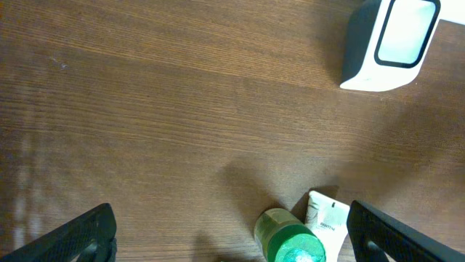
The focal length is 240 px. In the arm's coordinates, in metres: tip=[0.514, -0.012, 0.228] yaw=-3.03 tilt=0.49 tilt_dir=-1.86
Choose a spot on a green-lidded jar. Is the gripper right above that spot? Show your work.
Green-lidded jar: at (286, 240)
Spot straight below the gripper: (197, 153)
Offset right in the image ≈ 0.098 m
Offset up in the image ≈ -0.094 m
Image right, in the arm's axes = (cos(yaw), sin(yaw)) = (cos(-3.03), sin(-3.03)) = (-0.994, -0.111)
Image up, in the arm's axes = (-sin(yaw), cos(yaw)) = (0.111, -0.994)
Move = offset right · image right + offset up · image up = 0.098 · (-0.994, -0.111) + (-0.094) · (0.111, -0.994) = (-0.108, 0.083) m
Goal = tip + move = (0.514, -0.012) + (-0.108, 0.083) = (0.406, 0.071) m
Length of the move = √((-0.108)² + 0.083²) = 0.136 m
Lined up (within 0.02 m)? 0.136 ≥ 0.02, so no
